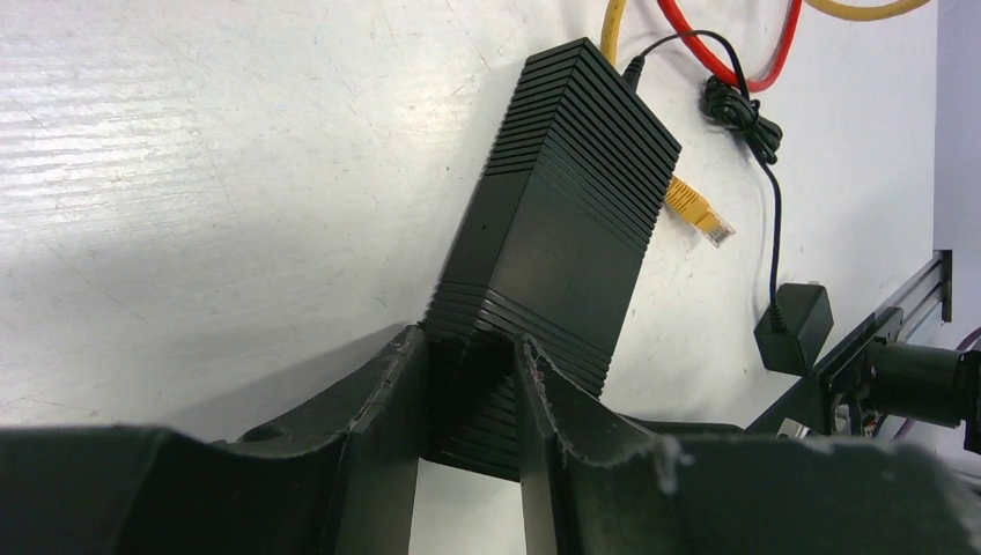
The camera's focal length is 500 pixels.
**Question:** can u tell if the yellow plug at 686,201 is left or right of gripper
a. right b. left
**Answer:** a. right

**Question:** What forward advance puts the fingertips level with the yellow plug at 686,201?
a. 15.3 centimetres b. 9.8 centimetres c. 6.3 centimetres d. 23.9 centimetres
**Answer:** b. 9.8 centimetres

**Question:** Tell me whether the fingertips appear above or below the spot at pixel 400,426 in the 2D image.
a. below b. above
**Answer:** b. above

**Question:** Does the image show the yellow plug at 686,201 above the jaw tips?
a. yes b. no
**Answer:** a. yes

